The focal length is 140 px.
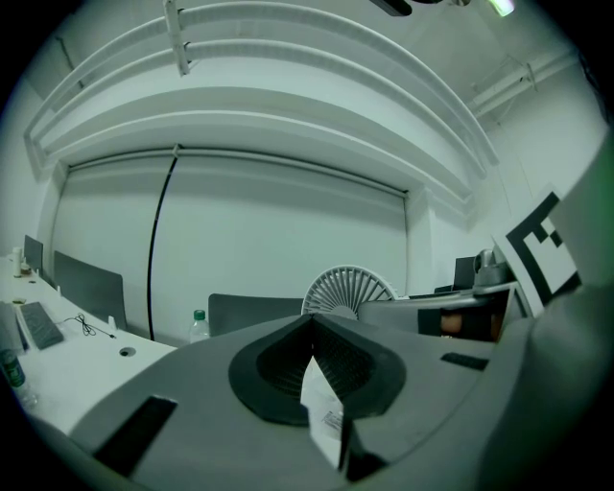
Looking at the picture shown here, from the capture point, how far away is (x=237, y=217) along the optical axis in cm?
74.4

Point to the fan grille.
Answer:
(347,289)

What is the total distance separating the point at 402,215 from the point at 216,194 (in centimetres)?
135.7

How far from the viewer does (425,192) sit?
3.047ft

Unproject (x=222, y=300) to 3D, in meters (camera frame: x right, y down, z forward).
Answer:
(-0.294, 0.194, 0.430)

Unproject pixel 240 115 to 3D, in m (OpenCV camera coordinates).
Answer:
(-0.375, -0.702, 0.594)

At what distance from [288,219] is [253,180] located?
12.36 inches

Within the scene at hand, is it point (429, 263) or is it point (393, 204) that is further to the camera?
point (393, 204)

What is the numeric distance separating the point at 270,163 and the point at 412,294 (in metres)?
1.366

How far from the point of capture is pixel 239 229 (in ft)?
2.430

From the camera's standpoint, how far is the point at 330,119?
742 millimetres

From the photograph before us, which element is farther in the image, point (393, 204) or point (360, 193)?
point (393, 204)

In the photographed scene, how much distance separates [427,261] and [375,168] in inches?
29.80

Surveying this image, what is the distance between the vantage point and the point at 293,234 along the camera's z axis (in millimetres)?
815

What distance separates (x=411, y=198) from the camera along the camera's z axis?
1.052 m

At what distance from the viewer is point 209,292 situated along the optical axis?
661 mm

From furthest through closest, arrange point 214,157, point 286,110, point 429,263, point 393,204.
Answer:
point 393,204 > point 429,263 > point 214,157 > point 286,110

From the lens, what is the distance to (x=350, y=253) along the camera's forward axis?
898 mm
